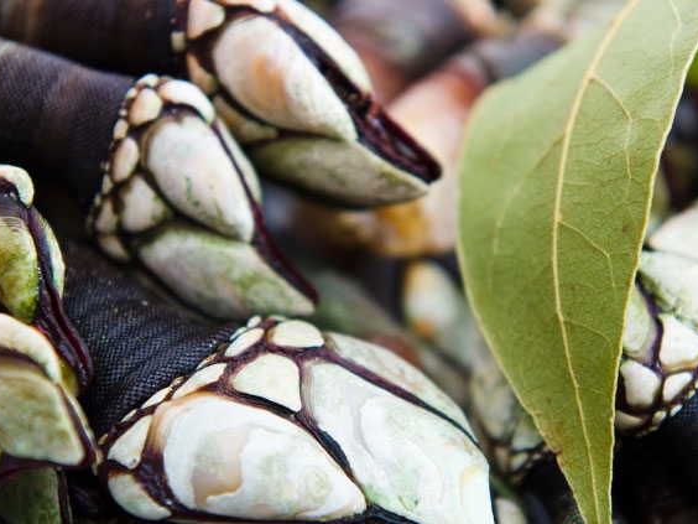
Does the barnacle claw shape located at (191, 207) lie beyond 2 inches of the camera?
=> yes
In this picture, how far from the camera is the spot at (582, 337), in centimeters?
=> approximately 9.4 centimeters
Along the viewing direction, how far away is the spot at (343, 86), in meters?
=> approximately 0.103 meters
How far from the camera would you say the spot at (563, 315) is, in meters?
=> approximately 0.096 meters
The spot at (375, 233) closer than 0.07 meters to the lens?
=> no
